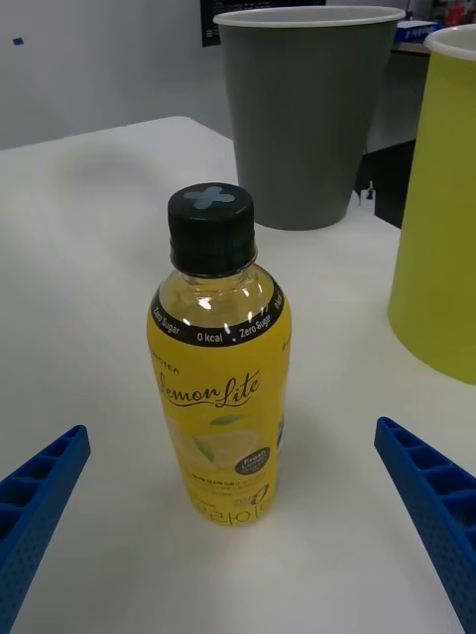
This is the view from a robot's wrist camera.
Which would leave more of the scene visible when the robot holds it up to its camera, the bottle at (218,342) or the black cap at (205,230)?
the black cap
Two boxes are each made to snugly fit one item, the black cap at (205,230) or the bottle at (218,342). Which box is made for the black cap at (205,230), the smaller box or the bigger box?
the smaller box
